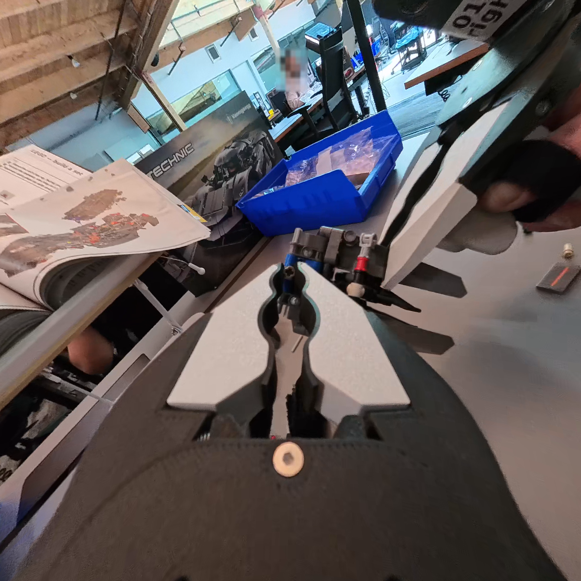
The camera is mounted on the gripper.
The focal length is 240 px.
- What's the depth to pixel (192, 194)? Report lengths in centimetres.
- 49.5 cm
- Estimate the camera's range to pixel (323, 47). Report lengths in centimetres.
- 174.0 cm
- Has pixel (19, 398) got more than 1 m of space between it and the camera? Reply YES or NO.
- YES
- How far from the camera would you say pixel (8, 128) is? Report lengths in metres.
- 4.904 m
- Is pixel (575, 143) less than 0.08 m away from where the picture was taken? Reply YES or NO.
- NO
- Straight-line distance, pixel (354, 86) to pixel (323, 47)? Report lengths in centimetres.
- 129.9 cm
